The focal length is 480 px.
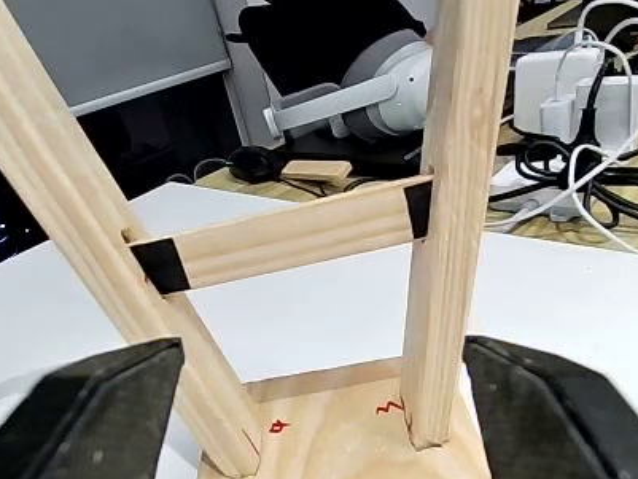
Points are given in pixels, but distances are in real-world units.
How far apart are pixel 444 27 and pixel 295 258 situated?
0.299 feet

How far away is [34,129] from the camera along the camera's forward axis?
154 mm

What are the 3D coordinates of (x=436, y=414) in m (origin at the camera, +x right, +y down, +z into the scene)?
(0.054, 0.079, 0.209)

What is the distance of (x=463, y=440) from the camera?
0.705 ft

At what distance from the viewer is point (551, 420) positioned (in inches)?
2.45

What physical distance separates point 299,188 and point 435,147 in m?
0.454

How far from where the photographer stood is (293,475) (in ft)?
0.709

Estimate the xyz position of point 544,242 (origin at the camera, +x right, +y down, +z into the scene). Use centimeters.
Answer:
(17.2, 0.3, 37.0)

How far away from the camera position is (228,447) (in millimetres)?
213

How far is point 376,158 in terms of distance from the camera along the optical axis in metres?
0.628

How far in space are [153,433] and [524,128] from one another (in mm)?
512

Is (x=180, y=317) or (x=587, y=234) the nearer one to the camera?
(x=180, y=317)

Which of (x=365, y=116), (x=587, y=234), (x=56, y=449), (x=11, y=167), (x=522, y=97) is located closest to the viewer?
(x=56, y=449)

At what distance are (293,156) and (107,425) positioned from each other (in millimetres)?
655

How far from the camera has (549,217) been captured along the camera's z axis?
1.402ft

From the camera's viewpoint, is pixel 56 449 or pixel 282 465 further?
pixel 282 465

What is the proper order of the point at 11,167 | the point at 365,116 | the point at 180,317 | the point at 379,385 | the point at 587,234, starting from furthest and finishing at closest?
1. the point at 365,116
2. the point at 587,234
3. the point at 379,385
4. the point at 180,317
5. the point at 11,167

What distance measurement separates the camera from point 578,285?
31.6 cm

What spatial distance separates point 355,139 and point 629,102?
328 millimetres

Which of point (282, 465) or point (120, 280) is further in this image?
point (282, 465)

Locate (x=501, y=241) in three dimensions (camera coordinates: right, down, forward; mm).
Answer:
(145, 2, 385)

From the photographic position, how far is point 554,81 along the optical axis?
1.629 feet

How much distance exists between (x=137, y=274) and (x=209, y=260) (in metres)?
0.027
